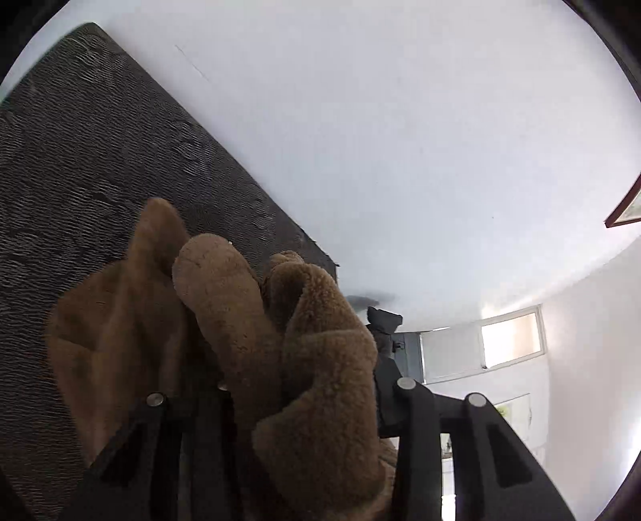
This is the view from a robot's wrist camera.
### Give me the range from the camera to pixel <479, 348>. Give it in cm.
About 322.1 centimetres.

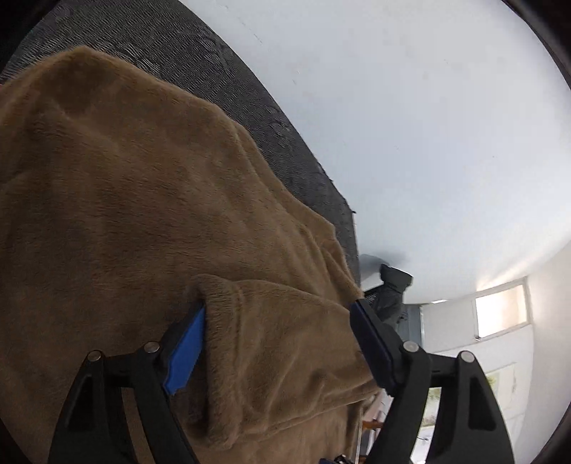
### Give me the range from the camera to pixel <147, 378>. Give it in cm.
About 5.0 centimetres.

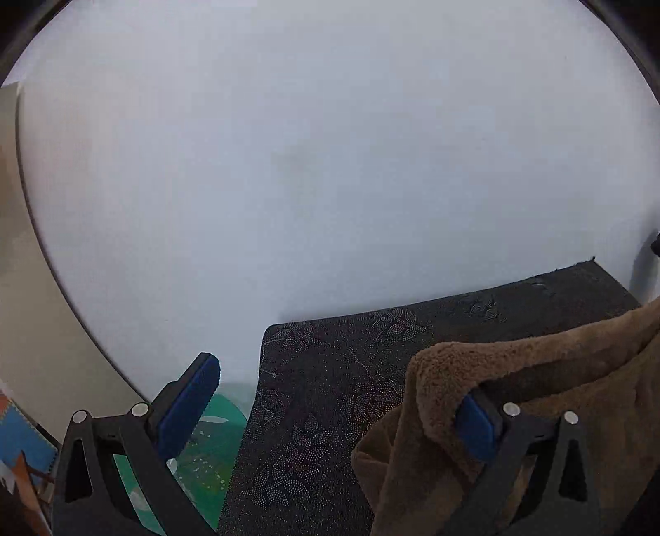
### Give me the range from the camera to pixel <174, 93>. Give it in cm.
About 26.9 centimetres.

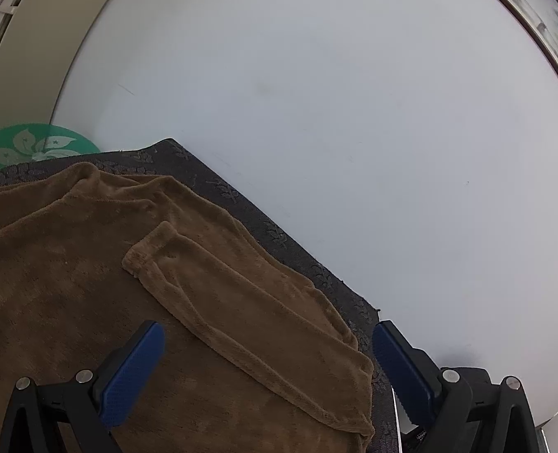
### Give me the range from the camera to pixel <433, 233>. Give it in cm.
About 60.5 centimetres.

